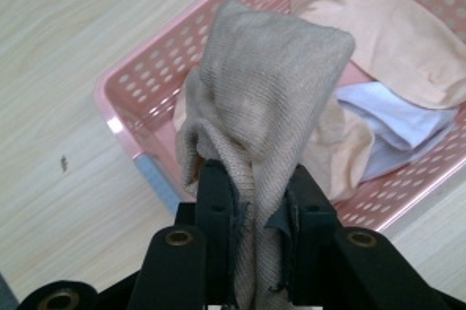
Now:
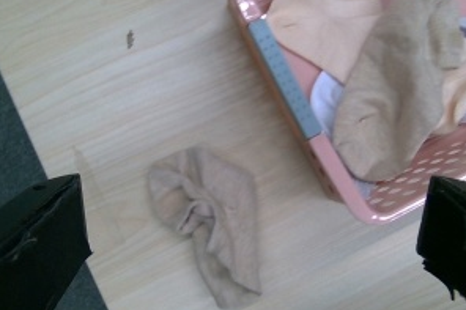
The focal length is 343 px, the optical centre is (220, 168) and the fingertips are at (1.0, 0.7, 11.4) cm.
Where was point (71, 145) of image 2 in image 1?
[30, 265]
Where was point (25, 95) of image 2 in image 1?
out of view
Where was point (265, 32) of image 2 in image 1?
[148, 165]
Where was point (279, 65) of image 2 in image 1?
[164, 192]
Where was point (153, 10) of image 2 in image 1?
[79, 134]
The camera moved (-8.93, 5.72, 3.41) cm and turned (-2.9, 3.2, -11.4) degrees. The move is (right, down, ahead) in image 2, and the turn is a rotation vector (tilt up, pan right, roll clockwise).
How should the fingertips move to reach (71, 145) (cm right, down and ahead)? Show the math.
In image 1: (30, 265)
Lens distortion: small
Corrected for the turn = (30, 265) rotated by (2.9, -3.2, 11.4) degrees = (-8, 208)
Disparity in x = -8 - 71 = -79 px
Pixels from centre = -8 - 220 = -228 px
Depth = (focal length × move right - pixels from centre × move ahead) / disparity = (343 × (-8.93) - (-228) × 3.41) / (-79) = (-3062.99 - (-777.48)) / (-79) = -2285.51 / (-79) = 28.9 cm
Right of the camera = (x - centre x) × depth / focal length = (71 - 220) × 28.9 / 343 = -12.6 cm
Down from the camera = (y - centre y) × depth / focal length = (145 - 168) × 28.9 / 343 = -1.9 cm
From the fingertips = (right, down, depth) - fingertips = (-12.6, -1.9, 28.9) - (1.0, 0.7, 11.4) = (-13.6, -2.6, 17.5) cm
Between the fingers? no
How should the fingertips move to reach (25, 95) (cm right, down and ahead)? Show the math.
In image 1: out of view, so can't triangulate
Depth by eye ≈ 29.0 cm
Right of the camera ≈ -16.6 cm
Down from the camera ≈ -6.3 cm
From the fingertips = (right, down, depth) - fingertips = (-16.6, -6.3, 29.0) - (1.0, 0.7, 11.4) = (-17.6, -7.0, 17.6) cm
Between the fingers? no
